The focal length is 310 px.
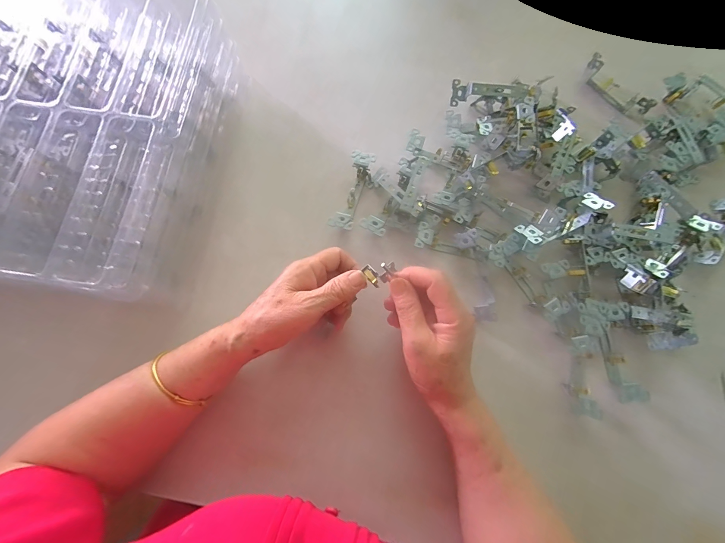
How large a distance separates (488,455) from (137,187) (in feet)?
1.40

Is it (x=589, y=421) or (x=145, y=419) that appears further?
(x=589, y=421)

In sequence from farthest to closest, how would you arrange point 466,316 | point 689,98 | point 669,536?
point 689,98
point 669,536
point 466,316

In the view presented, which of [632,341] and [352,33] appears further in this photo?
[352,33]

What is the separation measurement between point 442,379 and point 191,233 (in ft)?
1.15

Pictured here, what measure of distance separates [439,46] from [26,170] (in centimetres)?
53.0

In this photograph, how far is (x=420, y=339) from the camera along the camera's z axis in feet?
0.90

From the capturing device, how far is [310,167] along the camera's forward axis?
16.55 inches

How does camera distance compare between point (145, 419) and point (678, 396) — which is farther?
point (678, 396)

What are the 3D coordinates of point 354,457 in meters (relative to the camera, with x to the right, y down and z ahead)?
(-0.009, 0.201, 0.331)

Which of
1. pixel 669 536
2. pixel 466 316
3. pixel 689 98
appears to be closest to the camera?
pixel 466 316

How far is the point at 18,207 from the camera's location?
11.68 inches

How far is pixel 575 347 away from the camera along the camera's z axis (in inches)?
13.35

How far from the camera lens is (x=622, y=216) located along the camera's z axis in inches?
15.29

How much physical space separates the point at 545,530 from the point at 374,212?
0.36 meters

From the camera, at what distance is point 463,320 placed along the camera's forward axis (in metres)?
0.28

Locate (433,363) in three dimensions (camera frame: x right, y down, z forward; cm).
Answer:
(6.3, 8.2, 27.1)

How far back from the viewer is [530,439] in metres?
0.34

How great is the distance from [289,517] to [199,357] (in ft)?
0.49

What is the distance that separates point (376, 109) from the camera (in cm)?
43.2

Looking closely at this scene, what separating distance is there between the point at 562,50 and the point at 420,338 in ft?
1.59

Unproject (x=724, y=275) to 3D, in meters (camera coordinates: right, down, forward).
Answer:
(0.459, 0.005, 0.389)

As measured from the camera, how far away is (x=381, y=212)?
396mm
